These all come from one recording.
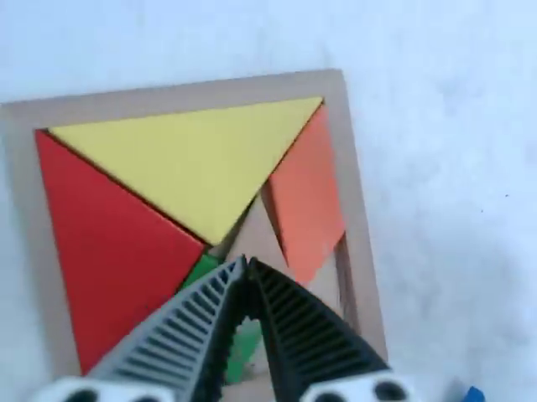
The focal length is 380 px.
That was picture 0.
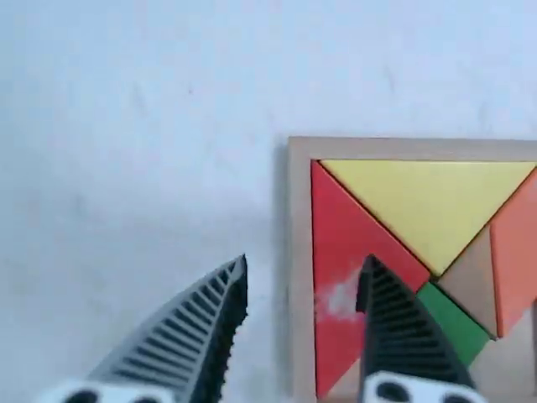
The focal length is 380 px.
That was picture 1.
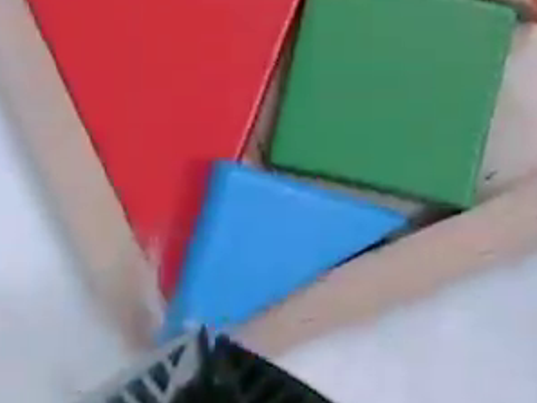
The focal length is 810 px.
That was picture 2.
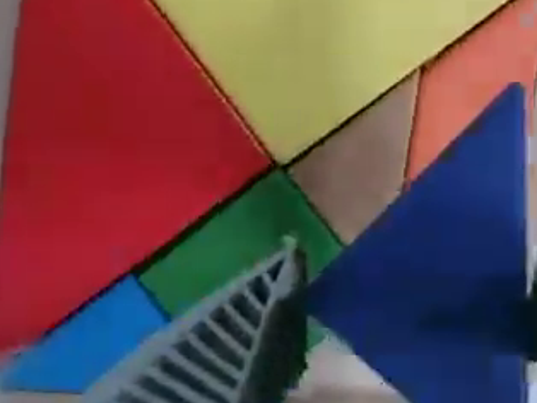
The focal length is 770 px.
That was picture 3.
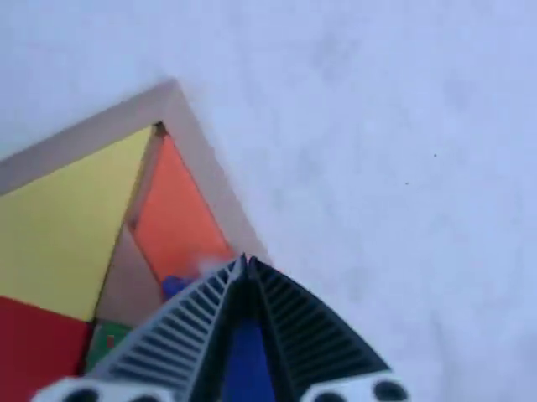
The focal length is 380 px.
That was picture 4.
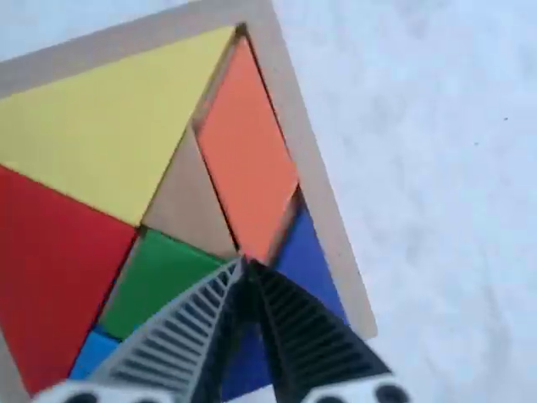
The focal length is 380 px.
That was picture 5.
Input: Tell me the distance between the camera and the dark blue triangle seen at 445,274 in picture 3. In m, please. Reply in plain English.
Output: Roughly 0.116 metres.
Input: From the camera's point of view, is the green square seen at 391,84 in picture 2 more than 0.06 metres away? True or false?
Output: True
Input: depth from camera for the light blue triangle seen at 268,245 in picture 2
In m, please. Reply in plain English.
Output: About 0.139 metres.
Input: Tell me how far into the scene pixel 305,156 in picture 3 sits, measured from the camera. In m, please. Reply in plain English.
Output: Close to 0.158 metres.
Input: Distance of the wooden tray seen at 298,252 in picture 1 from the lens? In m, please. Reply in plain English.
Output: Depth: 0.155 metres.
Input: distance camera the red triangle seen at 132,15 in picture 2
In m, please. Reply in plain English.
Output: The red triangle seen at 132,15 in picture 2 sits about 0.139 metres away.
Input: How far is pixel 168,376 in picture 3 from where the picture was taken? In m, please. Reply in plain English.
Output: That's 0.099 metres.
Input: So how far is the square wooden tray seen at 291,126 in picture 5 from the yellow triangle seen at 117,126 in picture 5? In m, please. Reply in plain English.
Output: Just about 0.053 metres.
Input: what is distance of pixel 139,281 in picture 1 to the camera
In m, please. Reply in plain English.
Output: 0.158 metres from the camera.
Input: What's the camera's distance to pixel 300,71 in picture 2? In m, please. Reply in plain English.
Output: Roughly 0.139 metres from the viewpoint.
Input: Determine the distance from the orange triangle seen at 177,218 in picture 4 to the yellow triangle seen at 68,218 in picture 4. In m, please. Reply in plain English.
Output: roughly 0.034 metres
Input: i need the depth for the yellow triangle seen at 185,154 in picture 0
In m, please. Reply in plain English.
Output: I'd estimate 0.135 metres.
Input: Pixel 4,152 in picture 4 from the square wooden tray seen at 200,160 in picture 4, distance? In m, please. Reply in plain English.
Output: Somewhere around 0.066 metres.
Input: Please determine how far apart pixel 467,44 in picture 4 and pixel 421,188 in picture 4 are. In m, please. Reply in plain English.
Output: About 0.050 metres, straight-line.
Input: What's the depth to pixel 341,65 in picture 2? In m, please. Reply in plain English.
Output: It's roughly 0.139 metres from the lens.
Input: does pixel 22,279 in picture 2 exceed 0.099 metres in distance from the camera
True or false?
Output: True
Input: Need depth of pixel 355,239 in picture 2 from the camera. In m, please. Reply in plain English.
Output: Roughly 0.140 metres from the viewpoint.
